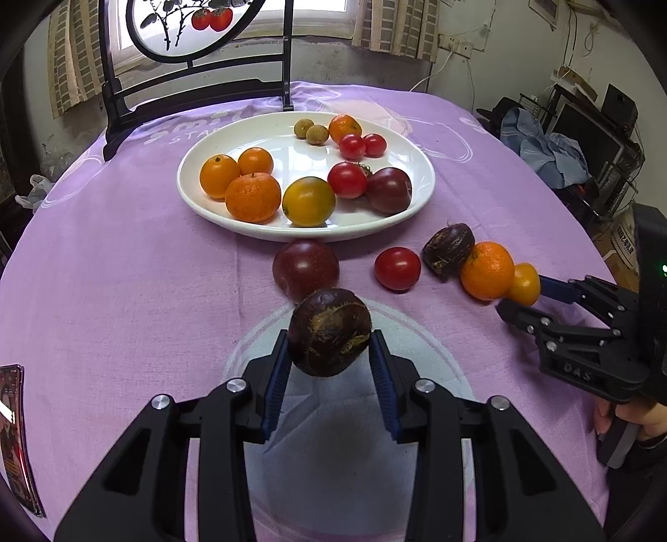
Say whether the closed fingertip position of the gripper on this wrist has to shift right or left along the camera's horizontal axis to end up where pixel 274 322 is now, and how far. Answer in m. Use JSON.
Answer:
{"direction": "left", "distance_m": 0.034}

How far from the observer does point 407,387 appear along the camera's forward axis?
7.7 centimetres

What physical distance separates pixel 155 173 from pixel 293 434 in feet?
1.04

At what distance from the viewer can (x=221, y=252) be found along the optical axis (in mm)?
187

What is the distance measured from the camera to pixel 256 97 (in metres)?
0.36

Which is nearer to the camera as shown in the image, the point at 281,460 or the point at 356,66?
the point at 281,460

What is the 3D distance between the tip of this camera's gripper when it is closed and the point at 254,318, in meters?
0.06

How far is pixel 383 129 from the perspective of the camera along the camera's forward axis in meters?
0.29

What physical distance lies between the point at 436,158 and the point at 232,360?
327 mm

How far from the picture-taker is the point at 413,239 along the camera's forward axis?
21.3cm

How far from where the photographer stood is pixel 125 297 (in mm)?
154

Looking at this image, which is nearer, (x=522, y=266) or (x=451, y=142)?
(x=522, y=266)

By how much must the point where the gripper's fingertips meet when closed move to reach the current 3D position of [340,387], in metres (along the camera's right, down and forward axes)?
(0.006, 0.030, 0.007)

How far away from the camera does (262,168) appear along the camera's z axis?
0.708 feet

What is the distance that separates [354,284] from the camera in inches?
7.06

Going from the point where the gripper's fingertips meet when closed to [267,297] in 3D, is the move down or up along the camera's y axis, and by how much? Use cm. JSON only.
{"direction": "up", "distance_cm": 1.9}

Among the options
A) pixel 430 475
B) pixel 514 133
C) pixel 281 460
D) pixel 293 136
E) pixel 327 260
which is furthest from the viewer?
pixel 514 133

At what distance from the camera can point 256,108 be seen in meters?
0.37

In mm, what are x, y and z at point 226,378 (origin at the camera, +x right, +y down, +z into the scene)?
(-61, 61, 134)

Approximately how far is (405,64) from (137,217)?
3.774 ft

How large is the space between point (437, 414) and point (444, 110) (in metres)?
0.59

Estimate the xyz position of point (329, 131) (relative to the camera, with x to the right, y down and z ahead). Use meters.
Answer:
(0.000, -0.174, 0.278)

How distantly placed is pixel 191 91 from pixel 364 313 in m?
0.49

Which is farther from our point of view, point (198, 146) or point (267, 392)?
point (198, 146)

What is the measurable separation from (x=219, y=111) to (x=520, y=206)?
0.51m

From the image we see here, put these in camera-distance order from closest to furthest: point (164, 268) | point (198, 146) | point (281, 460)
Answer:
point (281, 460), point (164, 268), point (198, 146)

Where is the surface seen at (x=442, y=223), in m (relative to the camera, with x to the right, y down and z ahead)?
(0.111, -0.050, 0.231)
